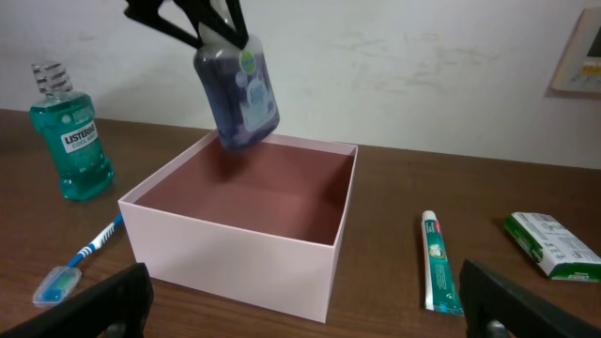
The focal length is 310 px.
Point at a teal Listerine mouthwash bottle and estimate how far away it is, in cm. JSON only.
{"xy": [61, 114], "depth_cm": 36.3}
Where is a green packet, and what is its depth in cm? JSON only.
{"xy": [564, 257], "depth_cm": 31.5}
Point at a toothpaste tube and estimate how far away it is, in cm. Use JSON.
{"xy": [443, 301], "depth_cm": 28.3}
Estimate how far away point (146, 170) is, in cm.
49.6
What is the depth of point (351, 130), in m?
0.617
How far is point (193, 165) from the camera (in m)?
0.368
